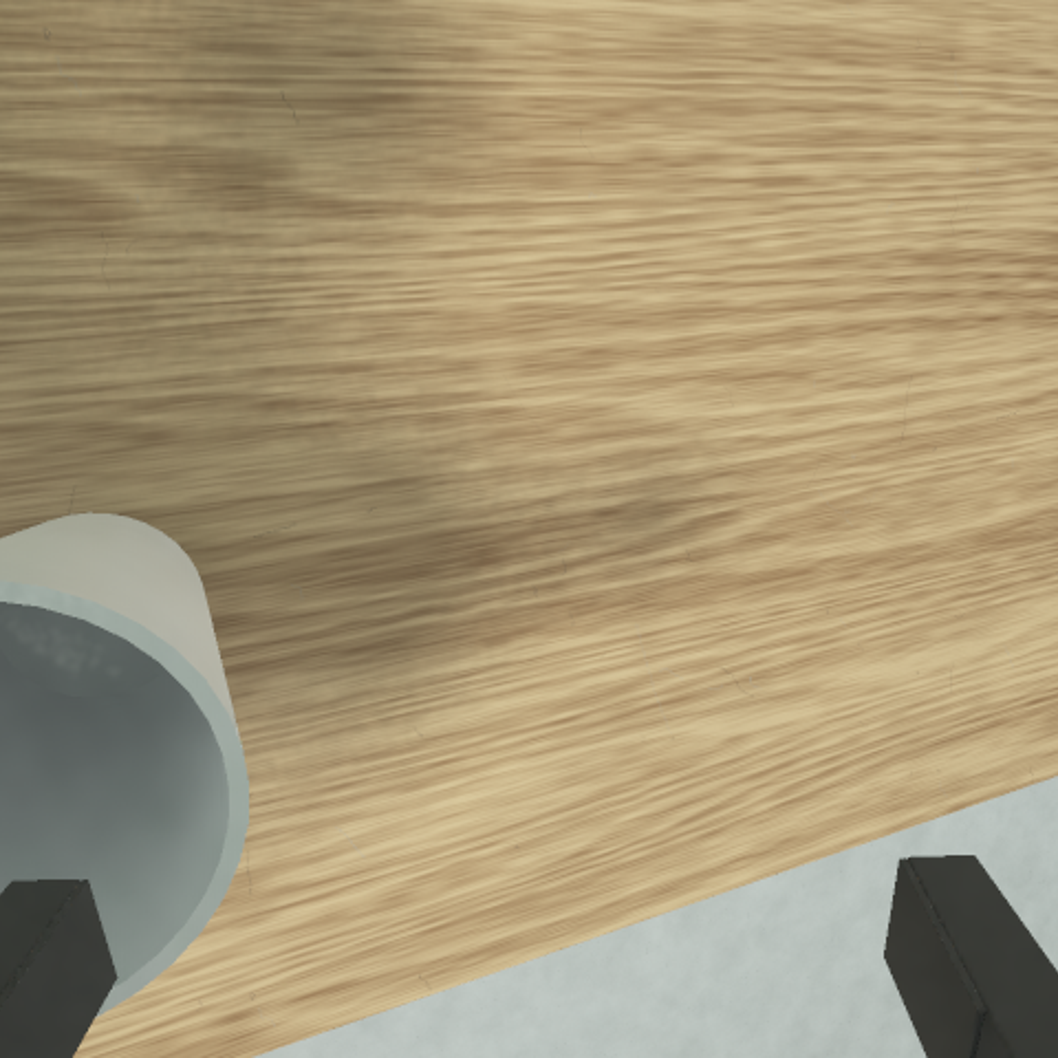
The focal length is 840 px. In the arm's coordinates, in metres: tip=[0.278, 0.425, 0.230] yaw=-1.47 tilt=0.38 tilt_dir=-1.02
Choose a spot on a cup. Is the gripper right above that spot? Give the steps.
Cup: pixel (47, 748)
Where the gripper would land: (360, 604)
Offset right in the picture ≈ -0.077 m
Offset up in the picture ≈ -0.016 m
Picture right, in the arm's axes = (cos(yaw), sin(yaw)) = (cos(-1.47), sin(-1.47)) = (0.101, -0.995)
Picture up, in the arm's axes = (-sin(yaw), cos(yaw)) = (0.995, 0.101)
Move = offset right × picture right + offset up × picture up = -0.077 × (0.101, -0.995) + (-0.016) × (0.995, 0.101) = (-0.024, 0.075) m
Goal = tip + move = (0.278, 0.425) + (-0.024, 0.075) = (0.254, 0.500) m
Distance to move = √((-0.024)² + 0.075²) = 0.079 m
Lined up (within 0.02 m)? 0.079 ≥ 0.02, so no
